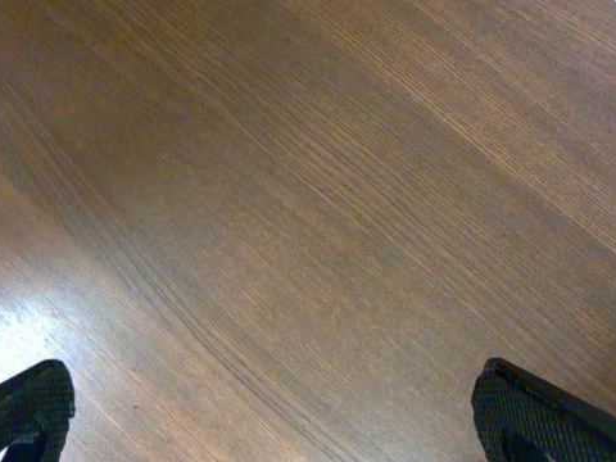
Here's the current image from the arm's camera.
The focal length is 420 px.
Q: I want to know how far the surface at [57, 427] is from the camera. In centimeters, please. No need to be exact.
A: Approx. 9 cm
Q: How far does the surface at [57, 427] sit from the surface at [161, 270]? In centimeters, please. No need to be exact.
A: Approx. 28 cm
Q: What is the depth value of the surface at [161, 270]? In centimeters, please. No need to be exact.
A: Approx. 35 cm
Q: Find the real distance, not the image one, between the surface at [100, 371] and the surface at [158, 48]. In centimeters, please. No need to be exact.
A: Approx. 29 cm
Q: What's the camera depth reading for the surface at [100, 371]? In centimeters, please. No need to be exact.
A: Approx. 36 cm
Q: Tell me how far into the scene the surface at [407, 276] sits, measured from the camera. In centimeters, please. No need to be exact.
A: Approx. 34 cm
Q: What depth does the camera see the surface at [571, 277] at? In centimeters, please. No need to be exact.
A: Approx. 33 cm
Q: how far is it the surface at [407, 276] to the surface at [571, 277]
In centimeters, please. No need to be exact.
A: Approx. 12 cm
